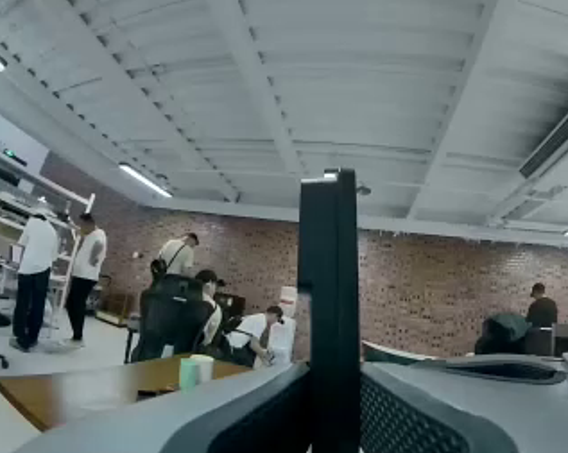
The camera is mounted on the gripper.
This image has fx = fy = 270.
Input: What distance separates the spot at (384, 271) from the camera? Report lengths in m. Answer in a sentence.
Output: The depth at the spot at (384, 271) is 3.80 m.
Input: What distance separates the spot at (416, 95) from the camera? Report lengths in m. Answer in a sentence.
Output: The depth at the spot at (416, 95) is 1.88 m.
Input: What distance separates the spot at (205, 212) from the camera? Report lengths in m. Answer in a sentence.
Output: The depth at the spot at (205, 212) is 4.82 m.
